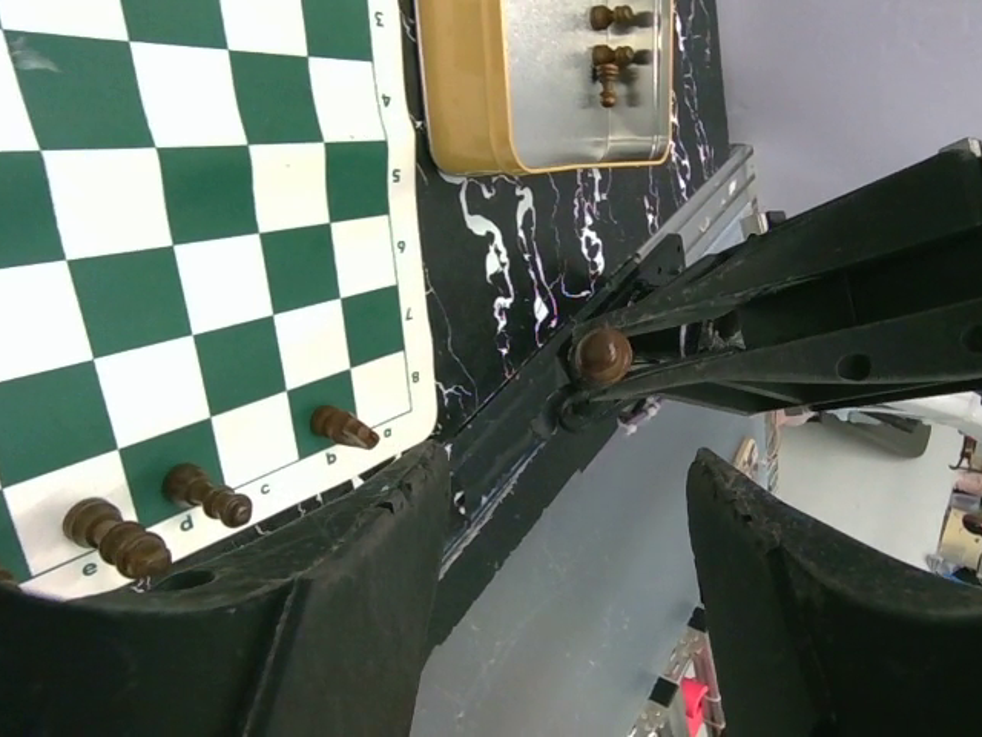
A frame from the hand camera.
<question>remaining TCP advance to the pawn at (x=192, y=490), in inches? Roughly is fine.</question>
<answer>2 in</answer>
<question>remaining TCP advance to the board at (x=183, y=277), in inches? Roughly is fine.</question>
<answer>5 in</answer>
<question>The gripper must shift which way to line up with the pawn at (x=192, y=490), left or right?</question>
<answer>left</answer>
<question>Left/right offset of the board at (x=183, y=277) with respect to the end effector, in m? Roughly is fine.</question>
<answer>0.16 m left</answer>
